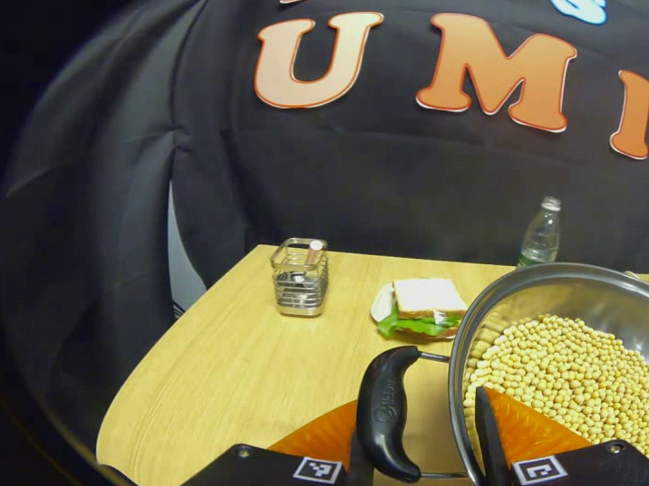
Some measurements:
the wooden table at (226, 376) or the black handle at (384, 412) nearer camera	The black handle
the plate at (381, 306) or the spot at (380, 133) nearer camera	The plate at (381, 306)
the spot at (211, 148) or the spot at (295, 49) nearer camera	The spot at (295, 49)
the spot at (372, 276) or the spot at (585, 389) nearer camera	The spot at (585, 389)
